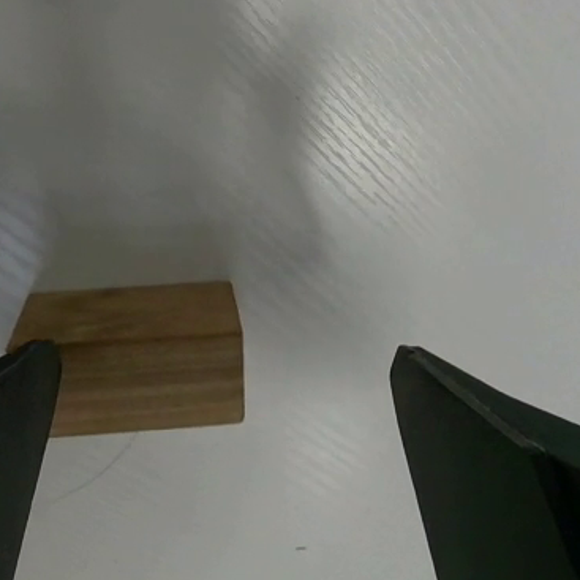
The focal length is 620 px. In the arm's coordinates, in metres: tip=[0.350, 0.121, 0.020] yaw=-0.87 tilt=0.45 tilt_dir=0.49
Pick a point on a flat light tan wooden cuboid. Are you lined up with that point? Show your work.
Flat light tan wooden cuboid: pixel (135, 357)
Going straight down, the gripper lands at: (216, 345)
Error right in the picture ~ -0.020 m
Error up in the picture ~ -0.002 m
Picture right, in the arm's axes = (cos(yaw), sin(yaw)) = (cos(-0.87), sin(-0.87)) = (0.645, -0.764)
Picture up, in the arm's axes = (-sin(yaw), cos(yaw)) = (0.764, 0.645)
Move = error right * picture right + error up * picture up = -0.020 * (0.645, -0.764) + (-0.002) * (0.764, 0.645) = (-0.014, 0.014) m
Target = tip + move = (0.350, 0.121) + (-0.014, 0.014) = (0.336, 0.135) m
Length of the move = sqrt((-0.014)**2 + 0.014**2) = 0.01980 m
Lined up (within 0.02 m)? 0.01980 < 0.02, so yes
